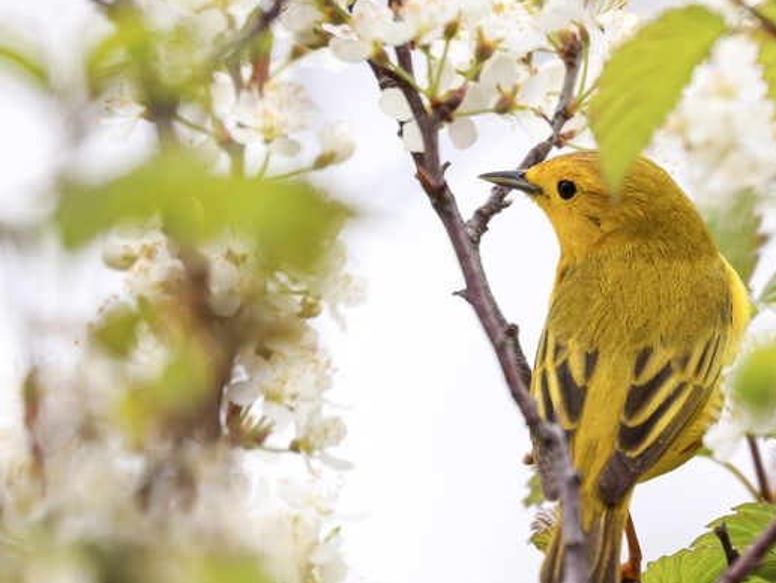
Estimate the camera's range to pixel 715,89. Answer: about 43.2 cm
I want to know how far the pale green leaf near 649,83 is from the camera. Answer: about 41.2 cm
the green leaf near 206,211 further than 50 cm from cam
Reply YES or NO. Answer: NO
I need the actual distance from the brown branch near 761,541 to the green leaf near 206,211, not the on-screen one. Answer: about 15.9 cm
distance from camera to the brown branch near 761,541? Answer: about 42.1 cm
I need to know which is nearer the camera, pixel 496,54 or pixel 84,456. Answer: pixel 84,456
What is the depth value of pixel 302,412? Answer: about 50.6 cm
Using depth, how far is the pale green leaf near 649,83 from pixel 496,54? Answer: about 15.5 cm
